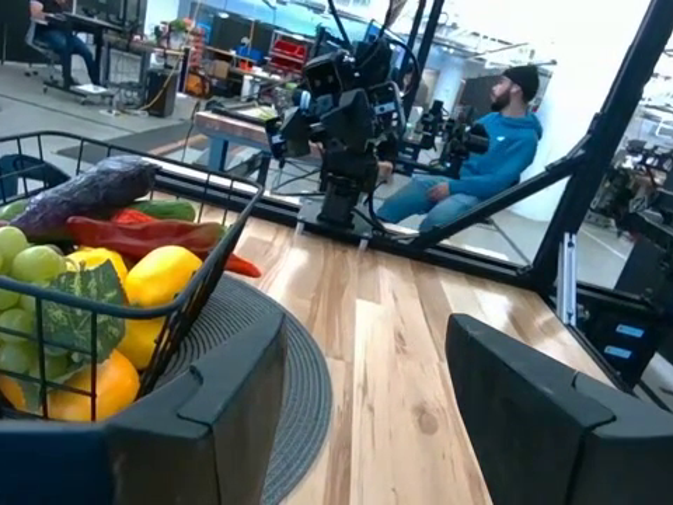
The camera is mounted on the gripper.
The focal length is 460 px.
Seen from the camera, pixel (232, 156) lies at a depth of two hundred six centimetres.
Comparing how far pixel (592, 48) and pixel (569, 263) are from the camera, the farther is pixel (592, 48).
Of the two, pixel (296, 152) and pixel (260, 30), the farther is pixel (260, 30).
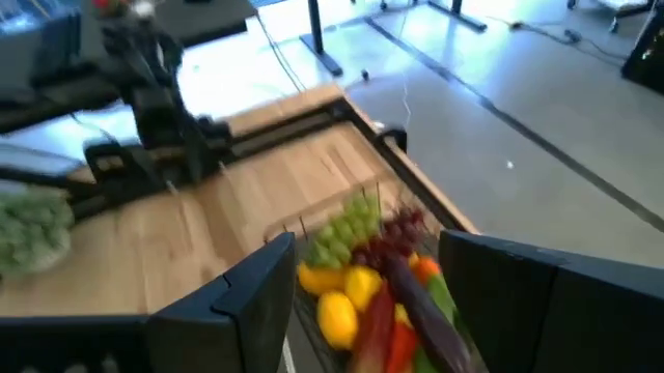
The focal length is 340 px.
Seen from the camera, pixel (284, 49) lies at a depth of two hundred eighty-nine centimetres.
Comparing how far pixel (241, 348) and pixel (279, 298) are from the camera, the farther is pixel (279, 298).
Of the two, pixel (421, 268) and pixel (254, 353), the farther is pixel (421, 268).
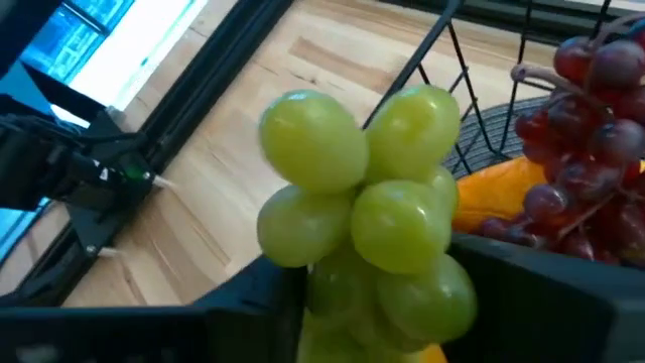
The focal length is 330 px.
Seen from the camera, pixel (575, 236) lies at a depth of thirteen centimetres.
Comparing how far pixel (361, 345) and pixel (548, 131) are from the camera, the farther is pixel (548, 131).
Of the two, pixel (207, 100) and pixel (223, 206), the farther is pixel (207, 100).
